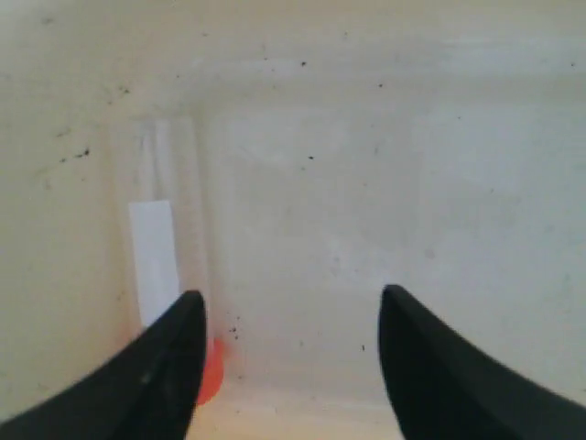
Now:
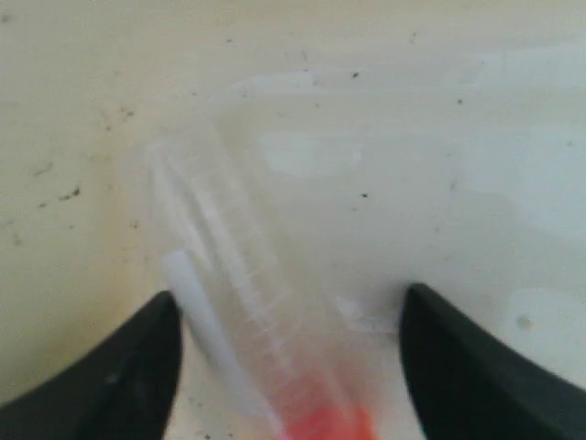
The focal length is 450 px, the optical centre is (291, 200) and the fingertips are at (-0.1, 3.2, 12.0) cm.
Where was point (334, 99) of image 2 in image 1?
[288, 82]
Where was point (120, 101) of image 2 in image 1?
[120, 81]
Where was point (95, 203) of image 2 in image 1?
[100, 161]
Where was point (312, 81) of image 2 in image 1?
[270, 67]
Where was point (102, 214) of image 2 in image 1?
[104, 170]
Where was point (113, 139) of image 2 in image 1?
[113, 112]
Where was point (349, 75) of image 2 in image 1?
[299, 63]
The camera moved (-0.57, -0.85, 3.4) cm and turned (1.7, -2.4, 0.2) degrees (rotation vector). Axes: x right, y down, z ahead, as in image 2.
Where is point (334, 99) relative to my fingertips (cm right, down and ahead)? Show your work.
In image 1: (288, 82)
Lens distortion: small
Corrected for the turn = (288, 82) rotated by (-1.7, 2.4, -0.2) degrees = (306, 96)
Parallax in x = 306 - 334 = -28 px
Pixels from centre = 306 - 291 = 15 px
Depth = (focal length * move right - pixels from centre * move ahead) / parallax = (450 * (-0.57) - 15 * 3.4) / (-28) = (-256.5 - 51) / (-28) = -307.5 / (-28) = 11.0 cm
Right of the camera = (x - centre x) * depth / focal length = (334 - 291) * 11.0 / 450 = 1.1 cm
Down from the camera = (y - centre y) * depth / focal length = (99 - 200) * 11.0 / 450 = -2.5 cm
From the fingertips = (right, down, depth) - fingertips = (1.1, -2.5, 11.0) - (-0.1, 3.2, 12.0) = (1.2, -5.7, -1.0) cm
If I closed now, would that point be between the fingertips? no
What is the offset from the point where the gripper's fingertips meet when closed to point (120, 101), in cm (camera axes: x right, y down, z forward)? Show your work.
In image 1: (120, 81)
Lens distortion: small
Corrected for the turn = (120, 81) rotated by (-1.7, 2.4, -0.2) degrees = (142, 97)
Parallax in x = 142 - 120 = 22 px
Pixels from centre = 142 - 291 = -149 px
Depth = (focal length * move right - pixels from centre * move ahead) / parallax = (450 * (-0.57) - (-149) * 3.4) / 22 = (-256.5 - (-506.6)) / 22 = 250.1 / 22 = 11.4 cm
Right of the camera = (x - centre x) * depth / focal length = (120 - 291) * 11.4 / 450 = -4.3 cm
Down from the camera = (y - centre y) * depth / focal length = (101 - 200) * 11.4 / 450 = -2.5 cm
From the fingertips = (right, down, depth) - fingertips = (-4.3, -2.5, 11.4) - (-0.1, 3.2, 12.0) = (-4.2, -5.7, -0.6) cm
If I closed now, would that point be between the fingertips? no
